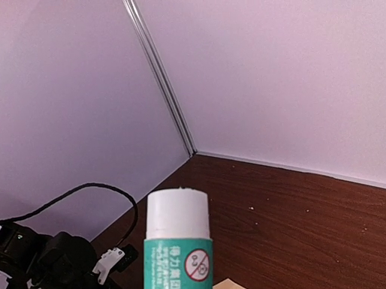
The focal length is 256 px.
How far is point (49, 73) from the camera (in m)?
0.619
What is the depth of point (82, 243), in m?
0.358
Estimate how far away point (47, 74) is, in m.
0.616
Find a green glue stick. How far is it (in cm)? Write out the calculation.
Pixel: (177, 255)
Edge pixels: (143, 274), (213, 274)
Size in pixels = 213 - 143 = 70 px
Physical size ~ 2.2 cm
Distance = focal length * physical size / size in pixels = 256 * 2.2 / 70 = 8.0 cm
